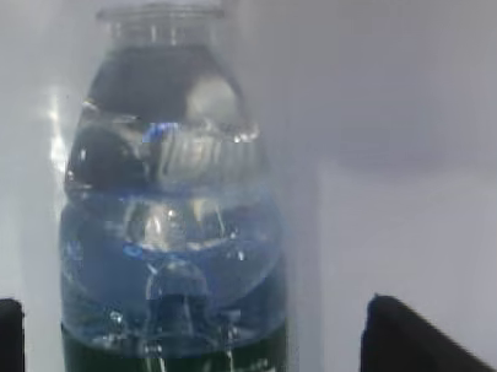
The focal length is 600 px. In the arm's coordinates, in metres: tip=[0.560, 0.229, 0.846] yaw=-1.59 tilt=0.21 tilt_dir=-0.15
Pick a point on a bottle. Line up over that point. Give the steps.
Bottle: at (172, 237)
Going straight down, the gripper lands at: (188, 297)
Error right in the image ≈ -0.003 m
Error up in the image ≈ 0.013 m
Image right, in the arm's axes = (cos(yaw), sin(yaw)) = (cos(-1.59), sin(-1.59)) = (-0.019, -1.000)
Image up, in the arm's axes = (-sin(yaw), cos(yaw)) = (1.000, -0.019)
Move = error right × image right + error up × image up = -0.003 × (-0.019, -1.000) + 0.013 × (1.000, -0.019) = (0.013, 0.003) m
New position = tip + move = (0.560, 0.229) + (0.013, 0.003) = (0.573, 0.232) m
Distance to move = √(0.013² + 0.003²) = 0.013 m
Lined up before moving (within 0.02 m)? 0.013 < 0.02, so yes
